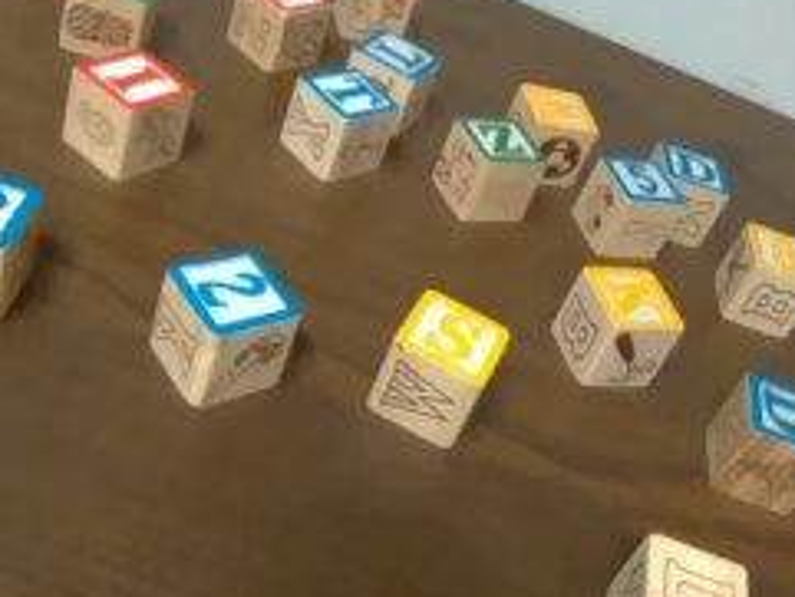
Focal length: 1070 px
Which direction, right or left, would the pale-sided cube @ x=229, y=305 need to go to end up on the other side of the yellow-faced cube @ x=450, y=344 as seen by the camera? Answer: right
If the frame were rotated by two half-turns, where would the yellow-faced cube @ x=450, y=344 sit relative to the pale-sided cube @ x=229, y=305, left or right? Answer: right
